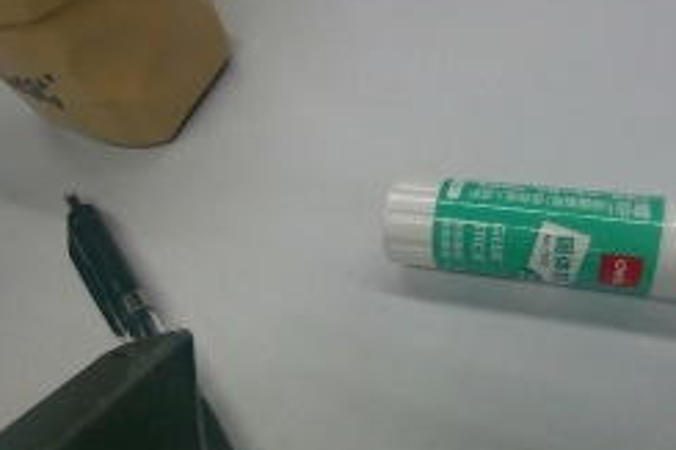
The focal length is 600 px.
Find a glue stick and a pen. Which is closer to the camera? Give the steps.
Glue stick: pixel (655, 247), depth ≈ 14.0 cm
Pen: pixel (95, 249), depth ≈ 19.2 cm
Compare the depths: 14.0 < 19.2
Answer: glue stick
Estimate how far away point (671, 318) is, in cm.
15.6
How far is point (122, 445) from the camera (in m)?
0.072
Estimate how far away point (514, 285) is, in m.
0.169
